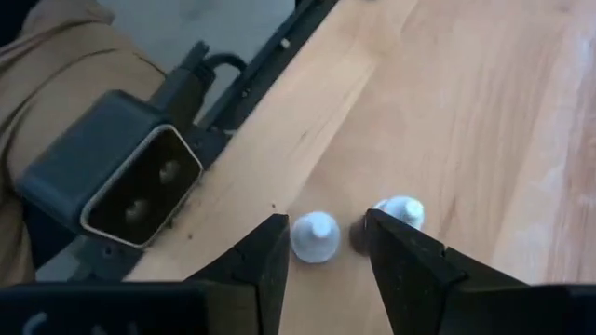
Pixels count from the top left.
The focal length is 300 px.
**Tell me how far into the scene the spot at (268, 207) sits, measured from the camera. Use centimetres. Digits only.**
14

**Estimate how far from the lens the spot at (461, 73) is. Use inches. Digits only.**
7

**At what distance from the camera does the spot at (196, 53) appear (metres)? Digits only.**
0.13

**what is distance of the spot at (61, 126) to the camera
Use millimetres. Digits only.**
395

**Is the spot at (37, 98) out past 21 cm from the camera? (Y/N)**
Y.

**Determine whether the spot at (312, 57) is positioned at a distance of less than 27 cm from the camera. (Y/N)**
Y.

